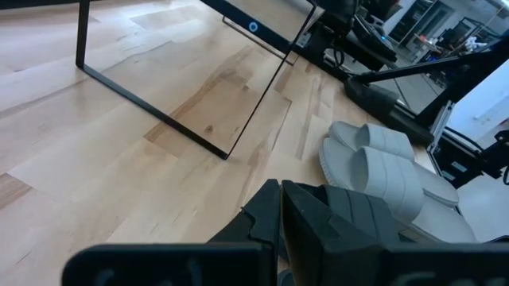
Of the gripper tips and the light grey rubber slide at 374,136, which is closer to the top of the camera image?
the light grey rubber slide at 374,136
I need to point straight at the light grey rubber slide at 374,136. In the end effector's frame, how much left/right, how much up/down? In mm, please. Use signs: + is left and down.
-180, 73
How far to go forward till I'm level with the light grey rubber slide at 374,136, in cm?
30.2
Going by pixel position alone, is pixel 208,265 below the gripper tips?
yes
